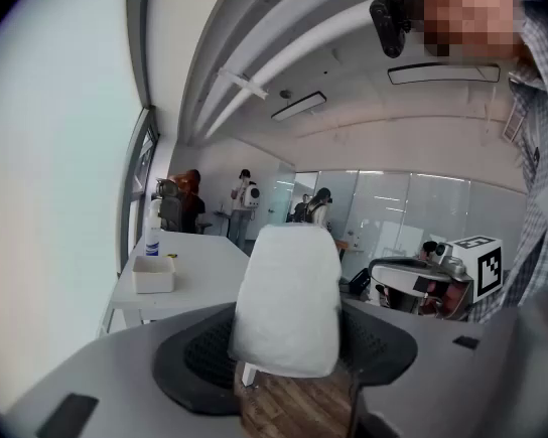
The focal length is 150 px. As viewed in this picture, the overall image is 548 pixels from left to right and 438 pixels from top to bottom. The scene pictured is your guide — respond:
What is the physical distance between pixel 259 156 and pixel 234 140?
0.740 m

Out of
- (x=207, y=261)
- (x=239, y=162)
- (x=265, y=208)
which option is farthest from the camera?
(x=265, y=208)

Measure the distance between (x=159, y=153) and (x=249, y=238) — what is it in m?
2.724

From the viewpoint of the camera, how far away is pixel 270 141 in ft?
12.865

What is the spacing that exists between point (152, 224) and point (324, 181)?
148.72 inches

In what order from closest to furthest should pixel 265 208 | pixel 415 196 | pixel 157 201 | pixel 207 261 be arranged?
pixel 157 201 → pixel 207 261 → pixel 415 196 → pixel 265 208

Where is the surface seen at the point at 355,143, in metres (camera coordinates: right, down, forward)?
(1.842, -1.794, 3.052)

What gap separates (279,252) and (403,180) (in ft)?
10.766

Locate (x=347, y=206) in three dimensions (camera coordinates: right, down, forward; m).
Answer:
(1.599, -0.281, 3.103)

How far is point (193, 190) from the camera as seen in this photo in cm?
196.6

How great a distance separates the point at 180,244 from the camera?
0.817 meters

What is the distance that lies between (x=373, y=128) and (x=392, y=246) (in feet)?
8.492

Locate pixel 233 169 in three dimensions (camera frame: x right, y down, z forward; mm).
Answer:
(-957, -1150, 3451)

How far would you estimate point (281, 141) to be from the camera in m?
4.108

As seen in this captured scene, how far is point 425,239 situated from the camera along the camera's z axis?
5.872ft

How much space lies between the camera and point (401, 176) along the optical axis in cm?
224.8

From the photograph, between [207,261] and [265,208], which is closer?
[207,261]

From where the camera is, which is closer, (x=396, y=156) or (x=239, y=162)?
(x=396, y=156)

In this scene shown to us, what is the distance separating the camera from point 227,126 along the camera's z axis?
3.211 metres

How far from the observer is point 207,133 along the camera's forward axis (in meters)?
2.225

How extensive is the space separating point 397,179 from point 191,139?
394.6 centimetres

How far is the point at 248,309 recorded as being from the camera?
0.075 metres
